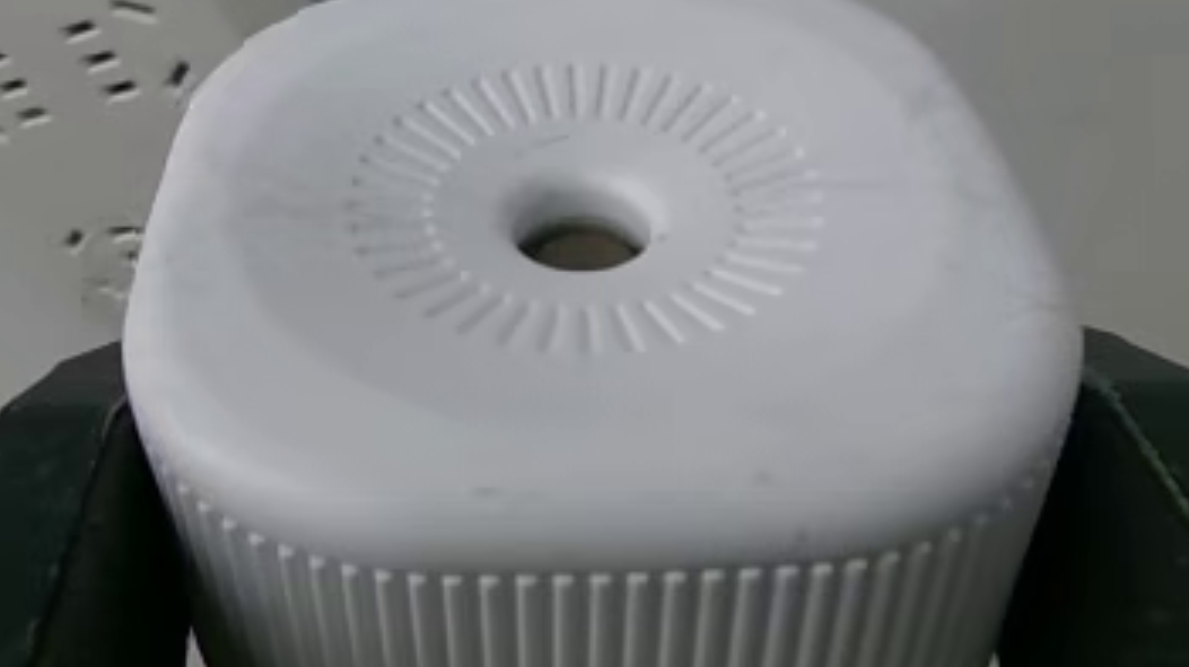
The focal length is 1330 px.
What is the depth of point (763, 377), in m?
0.071
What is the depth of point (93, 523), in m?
0.072
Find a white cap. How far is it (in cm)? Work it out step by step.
Location: (608, 573)
Edges: (143, 435), (1058, 435)
Apparent span = 1058 − 143 = 915 px
Actual span ≈ 4.9 cm
Depth = focal length × actual span ÷ apparent span = 1330 × 4.9 ÷ 915 = 7.1 cm
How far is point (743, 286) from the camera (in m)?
0.078
